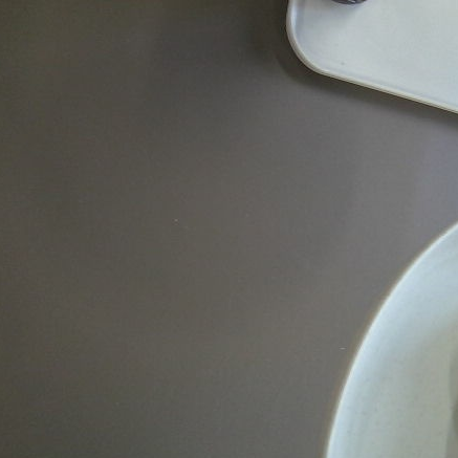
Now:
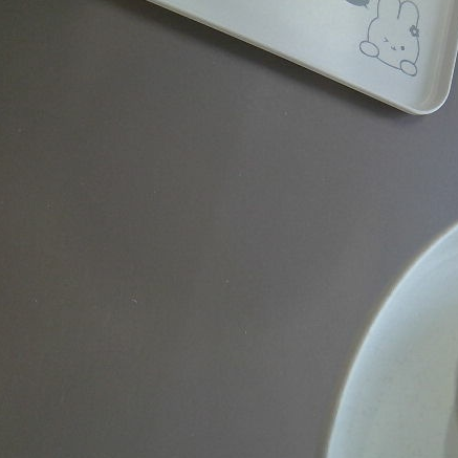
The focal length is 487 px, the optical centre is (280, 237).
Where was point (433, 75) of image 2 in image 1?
out of view
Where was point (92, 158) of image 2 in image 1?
[306, 232]
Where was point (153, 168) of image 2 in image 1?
[353, 231]
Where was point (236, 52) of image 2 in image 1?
[412, 113]
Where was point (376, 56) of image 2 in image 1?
out of view
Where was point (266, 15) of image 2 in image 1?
[436, 72]
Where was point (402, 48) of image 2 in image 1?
out of view
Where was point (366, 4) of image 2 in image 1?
out of view
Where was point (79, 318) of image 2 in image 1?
[306, 369]
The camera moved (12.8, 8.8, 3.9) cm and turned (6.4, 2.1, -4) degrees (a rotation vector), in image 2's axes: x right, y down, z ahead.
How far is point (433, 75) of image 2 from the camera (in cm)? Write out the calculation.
In image 1: out of view, so can't triangulate
Depth: about 42.9 cm
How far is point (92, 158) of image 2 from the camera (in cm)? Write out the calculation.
In image 1: (306, 232)
Lens distortion: small
Corrected for the turn = (306, 232) rotated by (-6.4, -2.1, 4) degrees = (287, 288)
Parallax in x = 287 - 92 = 195 px
Pixels from centre = 287 - 280 = 7 px
Depth = (focal length * move right - pixels from centre * move ahead) / parallax = (487 * 12.8 - 7 * 3.9) / 195 = (6233.6 - 27.3) / 195 = 6206.3 / 195 = 31.8 cm
